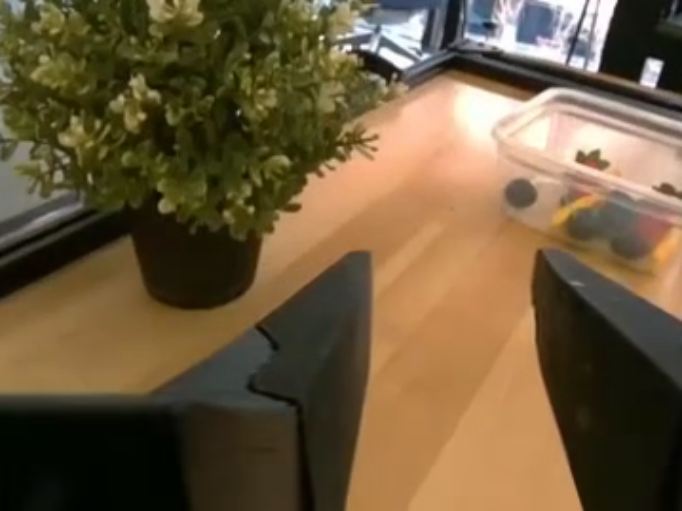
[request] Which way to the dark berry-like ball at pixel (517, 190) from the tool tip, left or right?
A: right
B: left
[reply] A
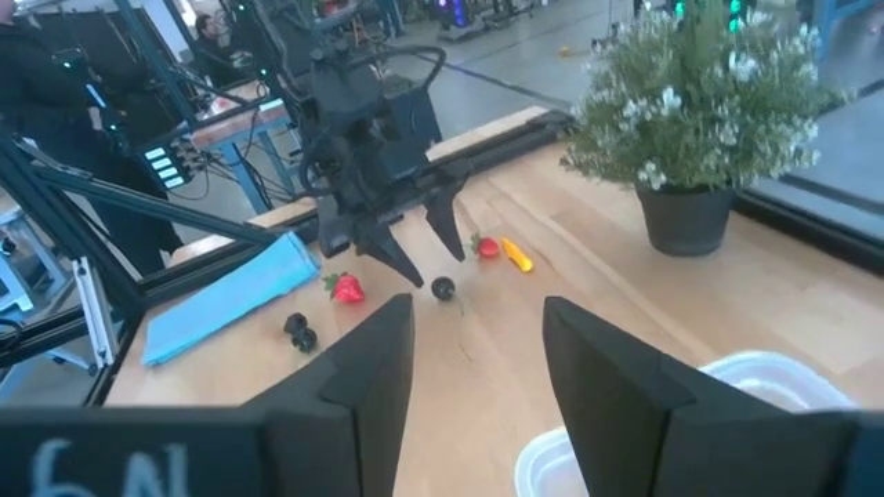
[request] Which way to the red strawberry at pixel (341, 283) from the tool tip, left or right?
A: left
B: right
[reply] A
